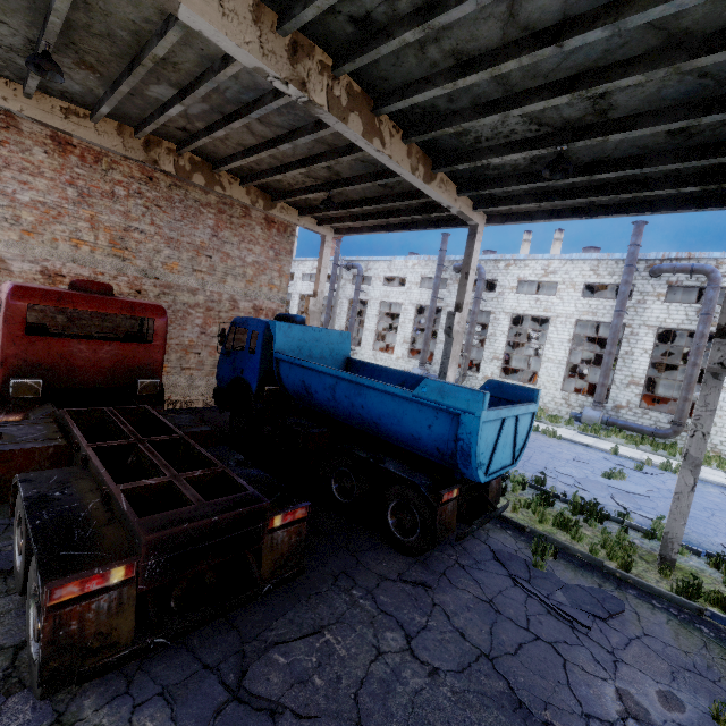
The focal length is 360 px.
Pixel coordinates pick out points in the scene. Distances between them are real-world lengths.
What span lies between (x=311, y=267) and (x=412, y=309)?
1651 centimetres

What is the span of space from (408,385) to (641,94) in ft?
23.1

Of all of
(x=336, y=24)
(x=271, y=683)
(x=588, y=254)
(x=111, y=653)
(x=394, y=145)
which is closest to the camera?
(x=111, y=653)

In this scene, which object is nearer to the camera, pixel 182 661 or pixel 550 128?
pixel 182 661

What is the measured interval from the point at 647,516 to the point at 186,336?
1539 centimetres

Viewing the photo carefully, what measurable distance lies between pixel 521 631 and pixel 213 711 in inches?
164

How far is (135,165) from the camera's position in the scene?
1091cm

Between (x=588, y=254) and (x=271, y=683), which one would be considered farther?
(x=588, y=254)

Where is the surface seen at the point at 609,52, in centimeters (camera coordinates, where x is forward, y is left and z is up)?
(518, -352, 443)

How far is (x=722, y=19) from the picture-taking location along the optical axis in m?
4.45

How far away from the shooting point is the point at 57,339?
731cm

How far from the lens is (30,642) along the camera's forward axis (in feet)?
12.0

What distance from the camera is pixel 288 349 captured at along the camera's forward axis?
9719mm

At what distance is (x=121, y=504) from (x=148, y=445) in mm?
1778

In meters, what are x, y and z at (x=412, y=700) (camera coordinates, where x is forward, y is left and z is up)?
(4.00, -0.54, -3.72)

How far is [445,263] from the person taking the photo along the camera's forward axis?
32.3m

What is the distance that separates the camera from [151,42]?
6.29 m

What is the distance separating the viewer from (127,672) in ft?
12.5

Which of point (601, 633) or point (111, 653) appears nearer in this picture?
point (111, 653)

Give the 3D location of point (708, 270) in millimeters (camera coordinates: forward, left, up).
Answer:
(19922, -18957, 5074)

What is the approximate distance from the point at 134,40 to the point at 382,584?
1030cm

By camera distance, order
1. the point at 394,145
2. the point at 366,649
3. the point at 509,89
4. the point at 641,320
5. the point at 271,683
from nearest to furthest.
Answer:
the point at 271,683, the point at 366,649, the point at 509,89, the point at 394,145, the point at 641,320

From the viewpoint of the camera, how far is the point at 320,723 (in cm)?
356
